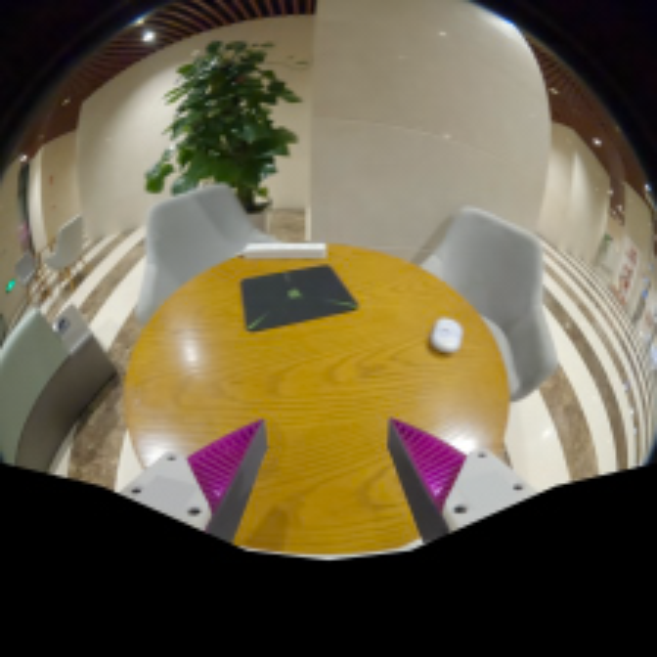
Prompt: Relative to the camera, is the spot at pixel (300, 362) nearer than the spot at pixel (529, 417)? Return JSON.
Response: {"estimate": true}

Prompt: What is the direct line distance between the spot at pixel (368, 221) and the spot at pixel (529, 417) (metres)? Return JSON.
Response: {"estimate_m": 1.510}

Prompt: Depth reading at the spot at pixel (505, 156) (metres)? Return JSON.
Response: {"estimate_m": 0.847}

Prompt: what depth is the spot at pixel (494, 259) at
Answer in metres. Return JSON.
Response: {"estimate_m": 0.986}

